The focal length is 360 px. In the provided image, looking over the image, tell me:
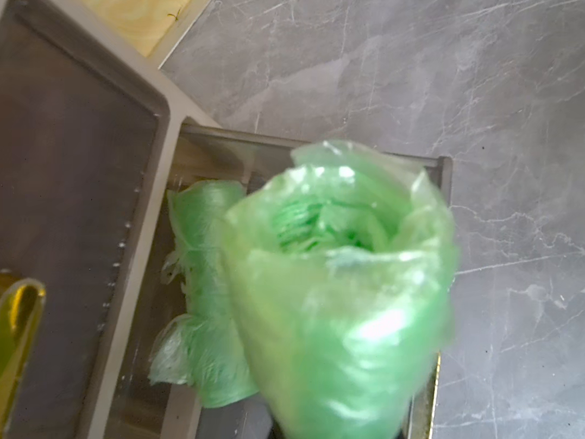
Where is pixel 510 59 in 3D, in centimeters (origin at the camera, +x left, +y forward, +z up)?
(-17.5, 26.9, 12.0)

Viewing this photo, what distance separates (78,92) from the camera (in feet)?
0.391

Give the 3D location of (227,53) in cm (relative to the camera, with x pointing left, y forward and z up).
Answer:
(5.9, 34.8, 14.8)

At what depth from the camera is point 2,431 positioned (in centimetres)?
10.7

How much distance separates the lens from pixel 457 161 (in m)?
0.270

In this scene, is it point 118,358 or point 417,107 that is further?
point 417,107

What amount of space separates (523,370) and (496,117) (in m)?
0.173

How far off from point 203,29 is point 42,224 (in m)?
0.302

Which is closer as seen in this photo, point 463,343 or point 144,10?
point 463,343

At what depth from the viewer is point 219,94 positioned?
34.3 cm

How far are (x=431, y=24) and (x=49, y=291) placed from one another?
0.312 m

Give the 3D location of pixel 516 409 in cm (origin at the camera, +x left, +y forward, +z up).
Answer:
(-15.0, 23.5, -11.9)

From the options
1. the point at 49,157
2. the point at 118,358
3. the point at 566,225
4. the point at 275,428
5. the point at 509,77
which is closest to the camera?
the point at 275,428

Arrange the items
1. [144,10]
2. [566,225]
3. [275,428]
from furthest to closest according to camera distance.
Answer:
[144,10], [566,225], [275,428]

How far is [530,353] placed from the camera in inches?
9.33

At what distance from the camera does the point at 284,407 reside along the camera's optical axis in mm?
70

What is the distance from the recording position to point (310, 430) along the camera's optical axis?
0.067 metres

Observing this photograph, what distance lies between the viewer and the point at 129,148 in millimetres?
142

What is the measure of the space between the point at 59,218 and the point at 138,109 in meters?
0.046

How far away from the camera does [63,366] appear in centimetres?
13.1

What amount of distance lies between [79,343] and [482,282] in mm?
240

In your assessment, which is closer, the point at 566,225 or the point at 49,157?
the point at 49,157

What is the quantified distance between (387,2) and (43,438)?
34.5 centimetres
